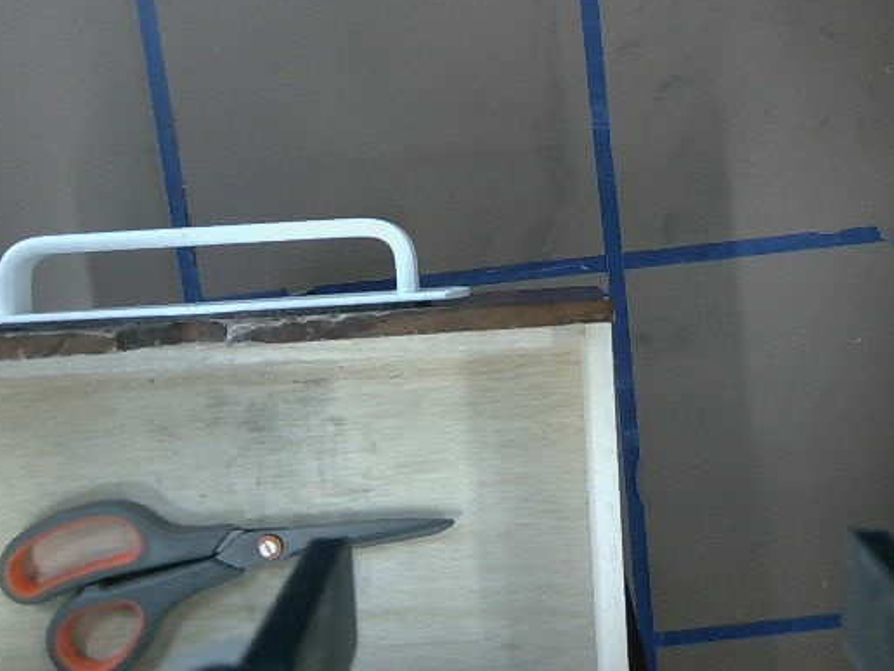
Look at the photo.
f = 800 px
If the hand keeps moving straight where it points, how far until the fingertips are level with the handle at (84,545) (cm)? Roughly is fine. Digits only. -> 20
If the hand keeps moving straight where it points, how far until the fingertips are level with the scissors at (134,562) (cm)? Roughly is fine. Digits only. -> 19
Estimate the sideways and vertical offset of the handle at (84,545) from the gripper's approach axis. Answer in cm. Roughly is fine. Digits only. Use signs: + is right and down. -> -22, 9
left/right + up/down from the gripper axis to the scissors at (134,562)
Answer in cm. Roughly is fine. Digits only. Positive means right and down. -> -19, 10
